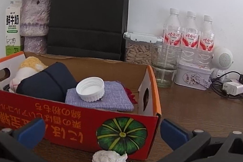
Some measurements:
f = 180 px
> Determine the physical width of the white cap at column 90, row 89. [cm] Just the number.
4
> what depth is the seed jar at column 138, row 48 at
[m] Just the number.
0.52
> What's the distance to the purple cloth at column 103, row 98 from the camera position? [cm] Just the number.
26
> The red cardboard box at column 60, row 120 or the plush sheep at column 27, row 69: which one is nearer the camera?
red cardboard box
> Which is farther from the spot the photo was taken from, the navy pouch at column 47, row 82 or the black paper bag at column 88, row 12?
black paper bag
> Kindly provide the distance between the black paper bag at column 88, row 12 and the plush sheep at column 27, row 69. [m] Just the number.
0.30
